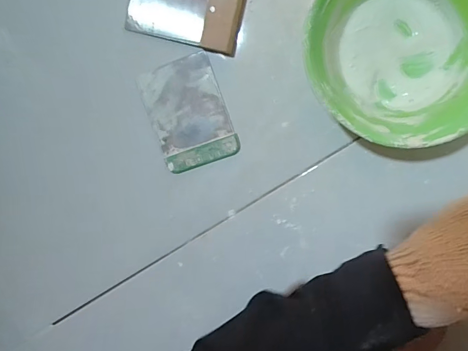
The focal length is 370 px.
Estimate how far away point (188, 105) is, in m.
0.380
